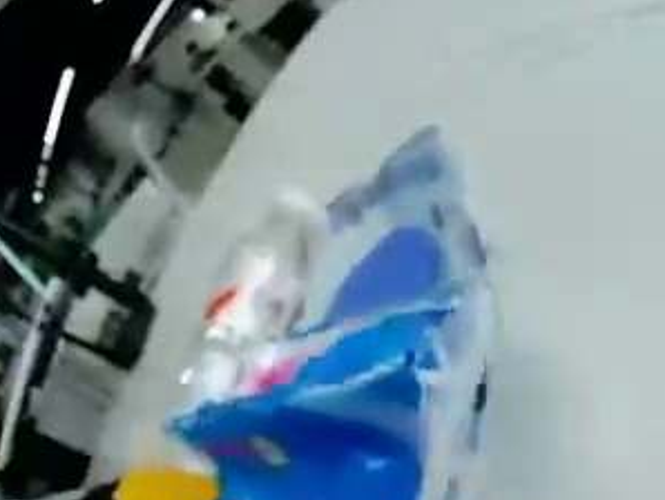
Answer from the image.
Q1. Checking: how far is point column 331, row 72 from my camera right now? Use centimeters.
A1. 60 centimeters.

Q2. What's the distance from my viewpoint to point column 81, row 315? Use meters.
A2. 1.56 meters.

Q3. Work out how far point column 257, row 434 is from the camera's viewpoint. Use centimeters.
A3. 16 centimeters.

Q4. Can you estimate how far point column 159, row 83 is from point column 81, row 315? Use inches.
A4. 138 inches.

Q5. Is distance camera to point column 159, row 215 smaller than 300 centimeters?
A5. Yep.

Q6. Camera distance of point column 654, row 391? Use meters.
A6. 0.12 meters.

